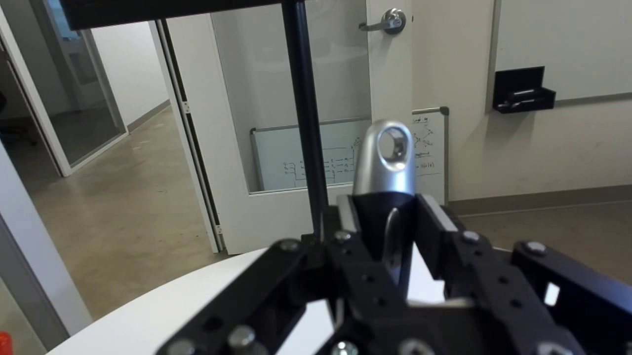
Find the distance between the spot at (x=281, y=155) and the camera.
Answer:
182.6 cm
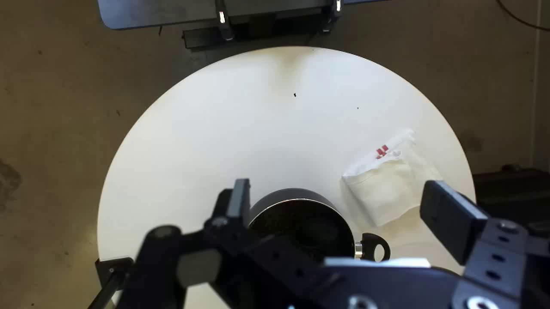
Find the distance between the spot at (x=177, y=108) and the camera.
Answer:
67.9 cm
